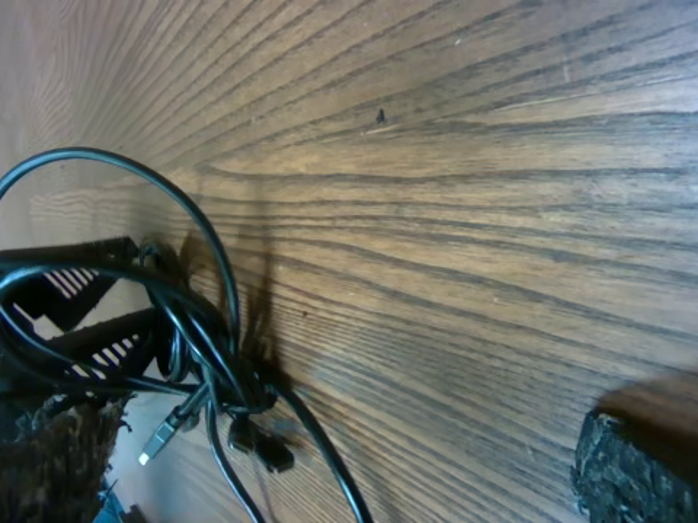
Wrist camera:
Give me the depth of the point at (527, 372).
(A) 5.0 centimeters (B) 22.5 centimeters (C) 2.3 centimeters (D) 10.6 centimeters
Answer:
(D)
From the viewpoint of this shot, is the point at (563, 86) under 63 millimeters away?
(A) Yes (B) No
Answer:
(B)
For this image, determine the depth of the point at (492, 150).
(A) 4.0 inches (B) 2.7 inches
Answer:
(A)
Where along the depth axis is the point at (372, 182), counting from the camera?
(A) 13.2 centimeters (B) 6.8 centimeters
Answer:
(A)
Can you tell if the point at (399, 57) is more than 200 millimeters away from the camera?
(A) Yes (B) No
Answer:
(B)
